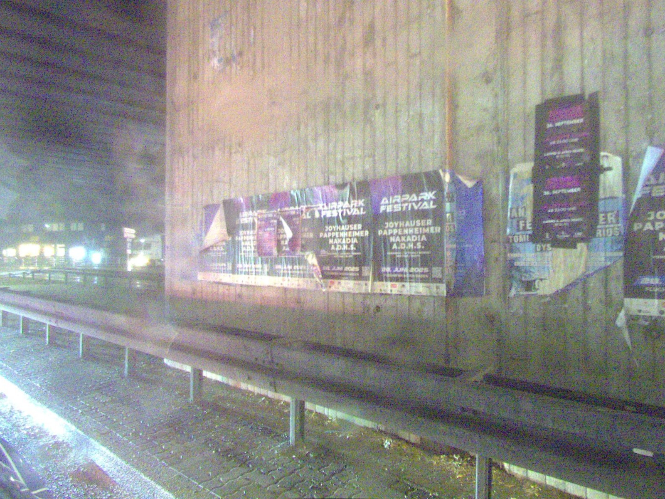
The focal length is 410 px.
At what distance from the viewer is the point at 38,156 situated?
15.3 meters

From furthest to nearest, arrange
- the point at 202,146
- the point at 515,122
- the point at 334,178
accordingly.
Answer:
the point at 202,146
the point at 334,178
the point at 515,122

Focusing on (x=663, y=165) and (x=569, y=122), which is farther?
(x=569, y=122)

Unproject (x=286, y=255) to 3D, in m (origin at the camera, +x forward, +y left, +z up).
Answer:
(3.75, 0.42, -0.05)

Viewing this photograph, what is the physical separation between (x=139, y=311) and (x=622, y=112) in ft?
34.4

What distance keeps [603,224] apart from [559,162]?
405 mm

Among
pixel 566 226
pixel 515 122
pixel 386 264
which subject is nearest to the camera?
pixel 566 226

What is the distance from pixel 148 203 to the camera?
4.91m

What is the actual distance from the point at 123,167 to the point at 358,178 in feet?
55.0

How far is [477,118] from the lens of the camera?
2678 millimetres

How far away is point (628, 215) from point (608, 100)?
1.98 ft

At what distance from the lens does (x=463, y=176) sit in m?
2.76

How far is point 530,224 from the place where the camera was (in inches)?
95.4

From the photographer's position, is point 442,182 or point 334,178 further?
point 334,178

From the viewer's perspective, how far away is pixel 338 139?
132 inches

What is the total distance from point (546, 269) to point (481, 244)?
0.44 m

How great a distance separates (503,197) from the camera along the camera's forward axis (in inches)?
102

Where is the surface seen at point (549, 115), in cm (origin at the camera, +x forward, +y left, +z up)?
(237, -124, 75)

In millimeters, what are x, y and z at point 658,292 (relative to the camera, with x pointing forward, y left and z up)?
(2043, -1613, -208)

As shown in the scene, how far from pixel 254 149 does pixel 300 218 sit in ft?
3.10

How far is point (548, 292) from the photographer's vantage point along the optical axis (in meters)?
2.34

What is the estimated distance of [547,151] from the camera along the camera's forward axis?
240 centimetres

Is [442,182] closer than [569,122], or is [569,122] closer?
[569,122]
